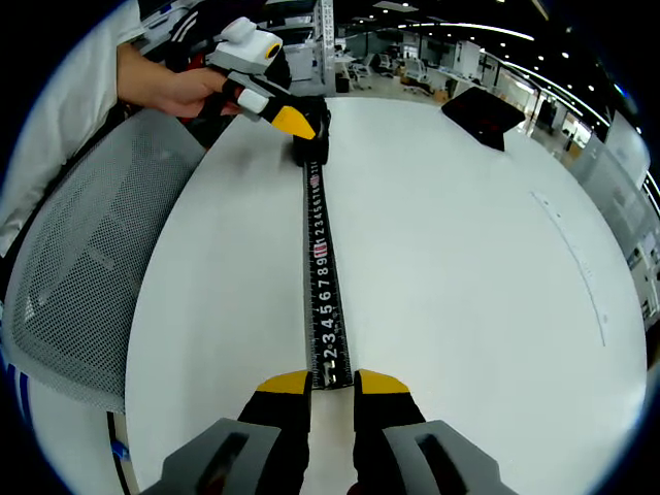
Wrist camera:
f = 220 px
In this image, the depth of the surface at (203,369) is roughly thirteen centimetres.
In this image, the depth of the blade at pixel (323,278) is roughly sixteen centimetres.
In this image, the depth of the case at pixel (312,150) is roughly twenty-four centimetres.
